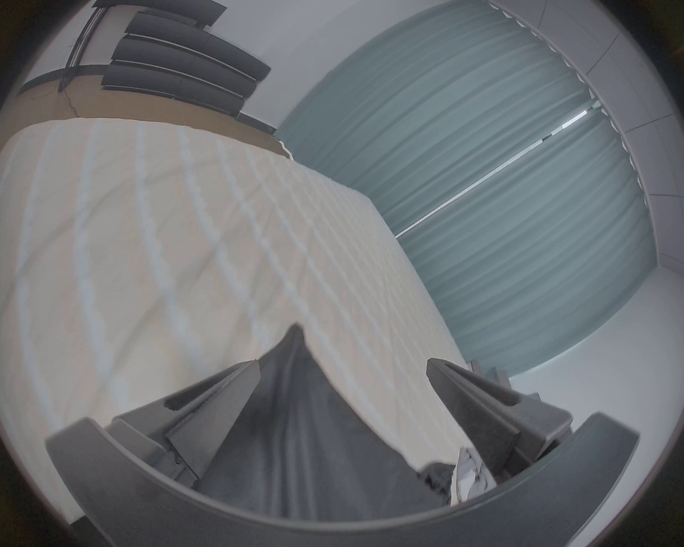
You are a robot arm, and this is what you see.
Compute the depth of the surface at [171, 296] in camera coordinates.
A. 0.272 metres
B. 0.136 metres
B.
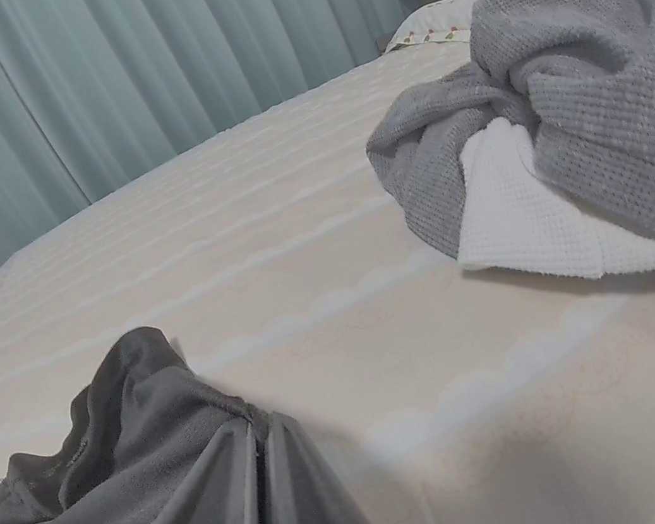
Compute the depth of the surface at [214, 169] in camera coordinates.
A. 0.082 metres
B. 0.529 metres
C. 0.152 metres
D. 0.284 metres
B.
